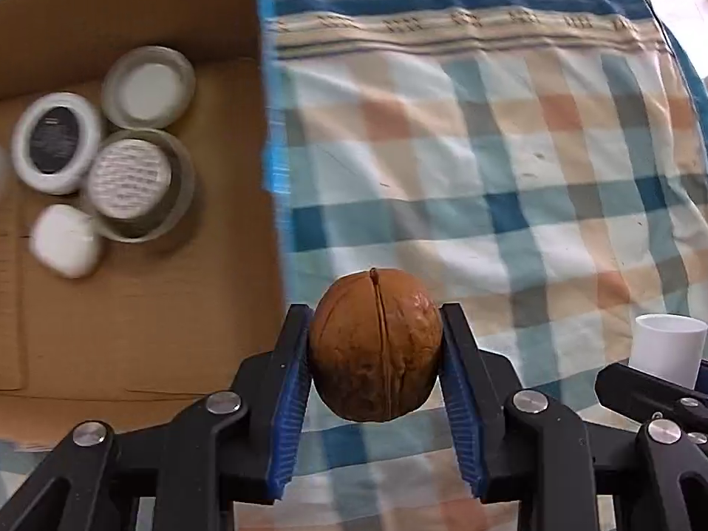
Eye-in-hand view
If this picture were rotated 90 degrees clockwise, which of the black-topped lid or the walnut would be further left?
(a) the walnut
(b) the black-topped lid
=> a
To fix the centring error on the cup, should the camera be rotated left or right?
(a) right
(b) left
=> a
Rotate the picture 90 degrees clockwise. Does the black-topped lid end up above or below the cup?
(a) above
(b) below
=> a
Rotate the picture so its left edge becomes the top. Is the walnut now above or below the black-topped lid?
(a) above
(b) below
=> b
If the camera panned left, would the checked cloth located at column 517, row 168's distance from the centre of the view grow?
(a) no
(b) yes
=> b
